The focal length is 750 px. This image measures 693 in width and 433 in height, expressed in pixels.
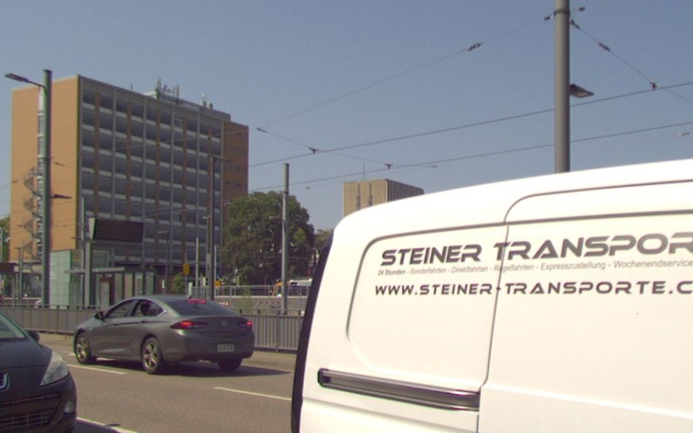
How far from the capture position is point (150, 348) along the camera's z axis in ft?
45.2

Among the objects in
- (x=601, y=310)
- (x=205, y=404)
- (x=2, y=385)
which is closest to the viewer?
(x=601, y=310)

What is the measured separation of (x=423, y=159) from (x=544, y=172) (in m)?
0.46

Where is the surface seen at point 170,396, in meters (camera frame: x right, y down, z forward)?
(-2.49, 2.50, 10.74)

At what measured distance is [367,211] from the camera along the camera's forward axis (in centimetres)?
267

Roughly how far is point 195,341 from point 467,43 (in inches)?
445

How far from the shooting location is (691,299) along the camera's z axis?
64.2 inches

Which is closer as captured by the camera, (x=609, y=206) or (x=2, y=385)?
(x=609, y=206)

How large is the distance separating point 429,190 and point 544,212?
59cm

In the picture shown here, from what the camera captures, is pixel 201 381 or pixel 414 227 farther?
pixel 201 381

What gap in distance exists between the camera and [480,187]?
234 cm

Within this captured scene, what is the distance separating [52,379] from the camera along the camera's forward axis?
670 cm

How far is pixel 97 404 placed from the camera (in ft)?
32.4

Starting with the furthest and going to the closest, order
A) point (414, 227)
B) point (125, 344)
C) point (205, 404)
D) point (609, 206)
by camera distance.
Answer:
1. point (125, 344)
2. point (205, 404)
3. point (414, 227)
4. point (609, 206)

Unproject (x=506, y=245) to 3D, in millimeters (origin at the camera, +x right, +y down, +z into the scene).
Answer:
(479, 83, 2207)

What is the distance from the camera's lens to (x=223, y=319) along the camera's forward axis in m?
12.8

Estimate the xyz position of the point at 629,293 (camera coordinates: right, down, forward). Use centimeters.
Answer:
(69, 18, 177)

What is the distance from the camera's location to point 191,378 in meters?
12.8

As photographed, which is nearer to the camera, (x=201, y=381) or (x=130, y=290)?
(x=201, y=381)

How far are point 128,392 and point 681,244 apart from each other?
10635mm

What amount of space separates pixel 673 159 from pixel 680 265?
0.29 m

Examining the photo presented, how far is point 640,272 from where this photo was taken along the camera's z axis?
177 cm

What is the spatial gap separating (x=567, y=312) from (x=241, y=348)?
1100 centimetres
